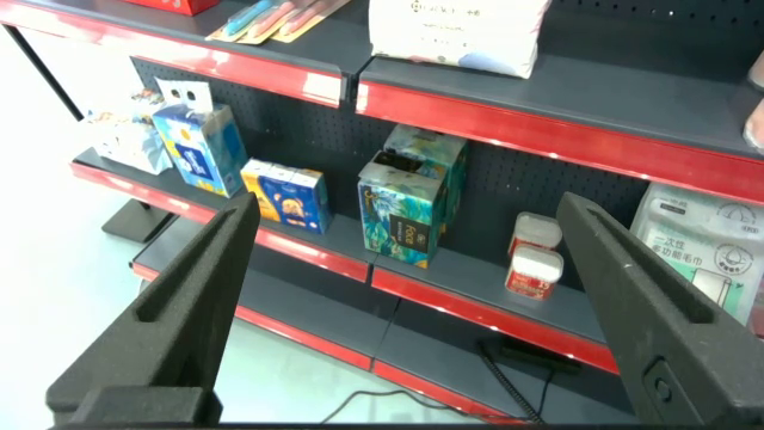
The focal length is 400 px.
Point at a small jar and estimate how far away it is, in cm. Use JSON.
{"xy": [534, 275], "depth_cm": 65.9}
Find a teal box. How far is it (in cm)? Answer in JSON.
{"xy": [199, 135], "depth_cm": 73.2}
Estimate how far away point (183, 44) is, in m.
0.532
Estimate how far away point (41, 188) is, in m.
1.491
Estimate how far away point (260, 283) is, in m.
1.074
